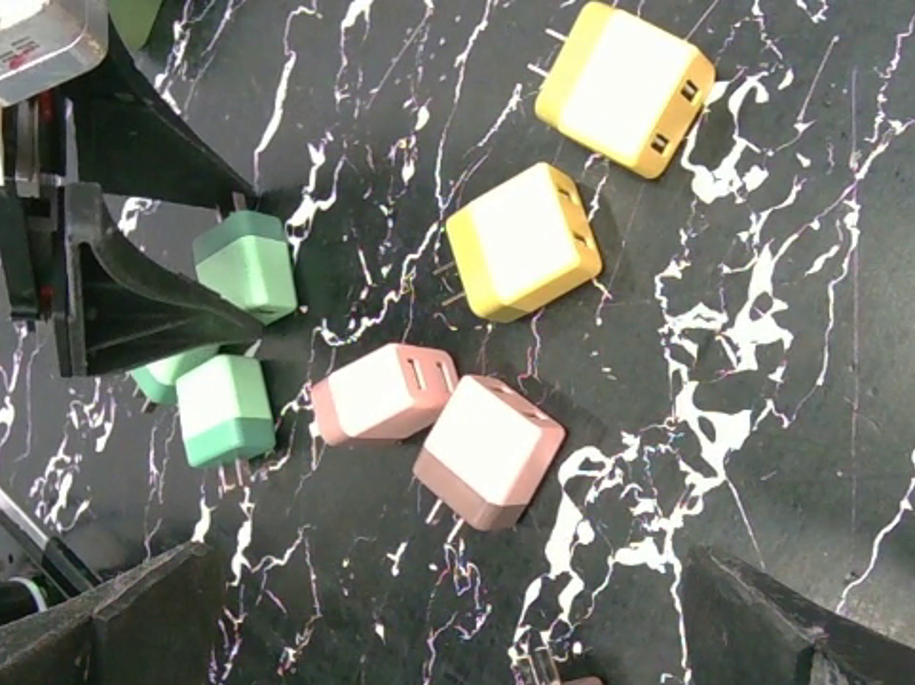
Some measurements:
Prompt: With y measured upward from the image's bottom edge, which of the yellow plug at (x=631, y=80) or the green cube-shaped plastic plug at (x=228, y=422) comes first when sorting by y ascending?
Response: the green cube-shaped plastic plug

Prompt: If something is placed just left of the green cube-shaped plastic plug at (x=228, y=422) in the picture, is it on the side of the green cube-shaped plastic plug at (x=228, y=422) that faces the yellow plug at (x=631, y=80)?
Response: no

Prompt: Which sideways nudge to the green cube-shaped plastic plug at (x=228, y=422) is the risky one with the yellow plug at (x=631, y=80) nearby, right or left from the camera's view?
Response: right

